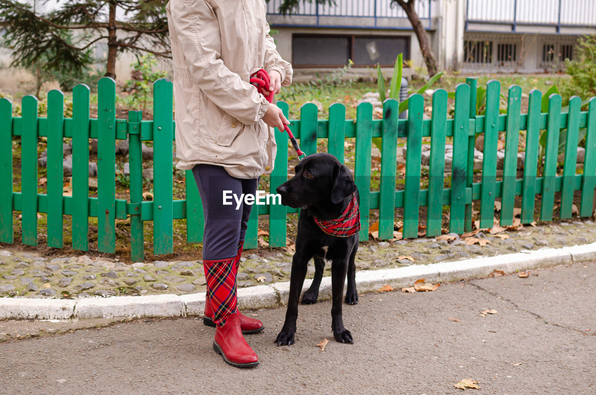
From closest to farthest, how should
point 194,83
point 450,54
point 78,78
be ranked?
point 194,83, point 78,78, point 450,54

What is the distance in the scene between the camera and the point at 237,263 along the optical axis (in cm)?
302

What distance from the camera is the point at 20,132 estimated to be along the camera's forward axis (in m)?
4.29

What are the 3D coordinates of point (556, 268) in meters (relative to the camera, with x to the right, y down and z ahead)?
(2.06, 0.56, 4.45)

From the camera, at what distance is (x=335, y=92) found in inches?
469

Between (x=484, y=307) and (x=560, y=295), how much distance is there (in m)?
0.65

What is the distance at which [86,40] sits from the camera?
7.72 metres

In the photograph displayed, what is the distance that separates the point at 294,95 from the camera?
6.33 m

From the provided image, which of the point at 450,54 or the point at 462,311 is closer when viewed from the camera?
the point at 462,311

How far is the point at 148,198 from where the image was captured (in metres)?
5.15

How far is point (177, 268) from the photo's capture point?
3982 mm

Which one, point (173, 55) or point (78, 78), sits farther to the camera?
point (78, 78)

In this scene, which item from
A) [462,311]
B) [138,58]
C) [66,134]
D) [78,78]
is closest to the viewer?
[462,311]

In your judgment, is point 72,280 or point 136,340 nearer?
point 136,340

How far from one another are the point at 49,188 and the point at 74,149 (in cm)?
38

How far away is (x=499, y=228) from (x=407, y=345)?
2.56 meters

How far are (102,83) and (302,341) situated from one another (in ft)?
7.64

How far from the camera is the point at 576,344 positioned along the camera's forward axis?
308cm

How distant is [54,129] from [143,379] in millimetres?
2346

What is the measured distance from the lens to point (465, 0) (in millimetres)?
18328

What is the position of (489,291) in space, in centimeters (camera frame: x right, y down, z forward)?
(134, 66, 391)

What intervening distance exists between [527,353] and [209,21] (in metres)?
2.34

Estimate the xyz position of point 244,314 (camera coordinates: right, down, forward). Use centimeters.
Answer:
(-33, 73, 346)
